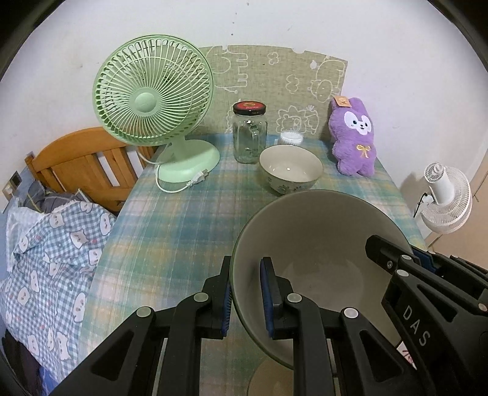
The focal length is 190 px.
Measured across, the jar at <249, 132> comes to 7.6 cm.
